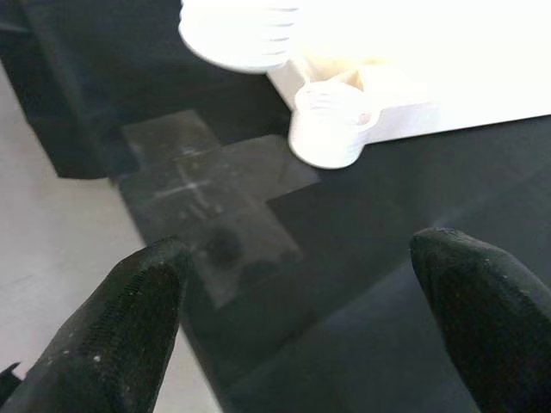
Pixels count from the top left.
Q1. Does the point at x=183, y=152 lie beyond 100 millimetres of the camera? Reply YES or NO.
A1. YES.

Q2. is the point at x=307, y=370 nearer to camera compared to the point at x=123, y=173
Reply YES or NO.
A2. YES.

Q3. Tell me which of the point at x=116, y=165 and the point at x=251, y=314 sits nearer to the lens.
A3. The point at x=251, y=314.

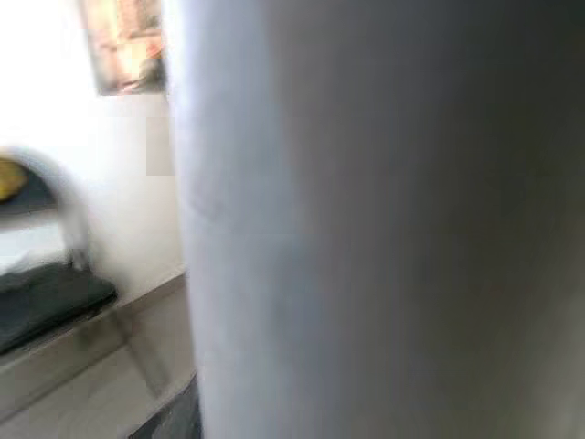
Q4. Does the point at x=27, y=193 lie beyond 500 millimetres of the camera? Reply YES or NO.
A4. YES.

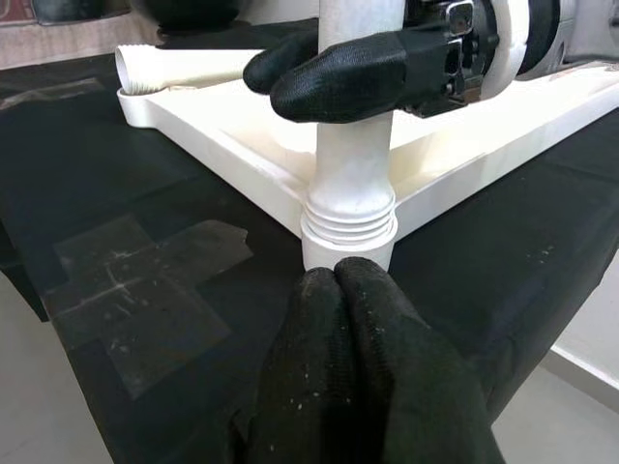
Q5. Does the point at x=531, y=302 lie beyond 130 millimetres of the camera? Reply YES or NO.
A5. YES.

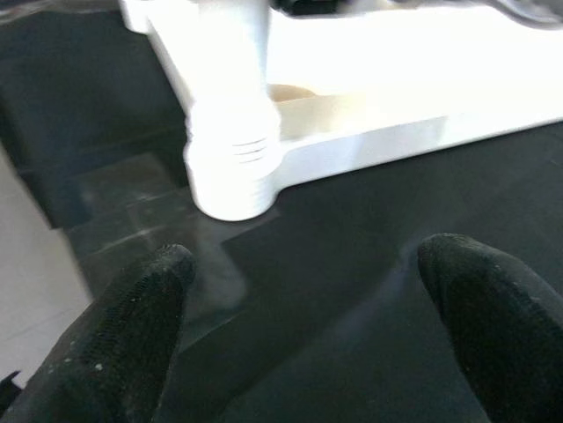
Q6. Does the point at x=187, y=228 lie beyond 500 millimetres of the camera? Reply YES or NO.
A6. NO.

